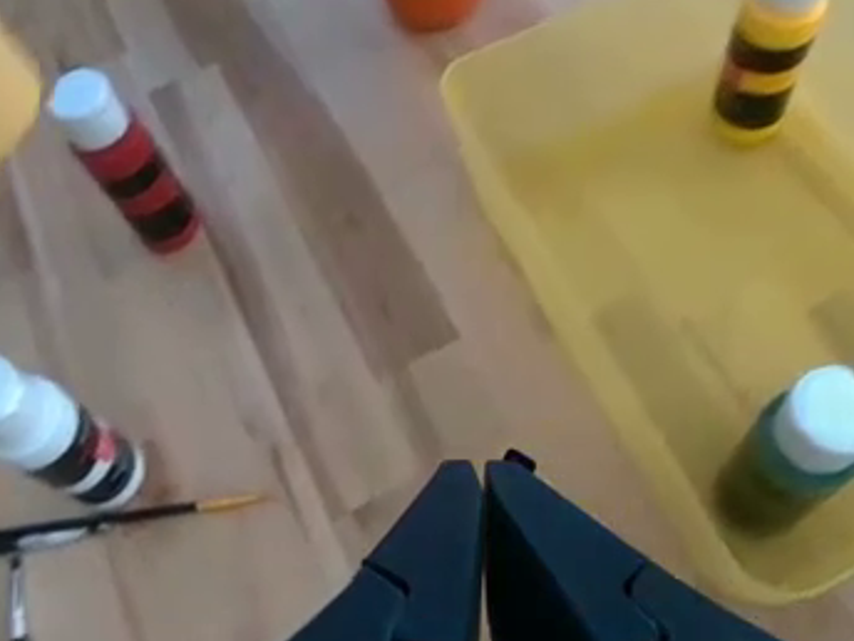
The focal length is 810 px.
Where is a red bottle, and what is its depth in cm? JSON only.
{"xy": [112, 142], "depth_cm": 34.4}
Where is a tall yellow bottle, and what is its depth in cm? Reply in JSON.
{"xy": [780, 13], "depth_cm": 32.6}
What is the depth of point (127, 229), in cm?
42.4
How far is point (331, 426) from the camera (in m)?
0.360
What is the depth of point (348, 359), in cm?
37.3
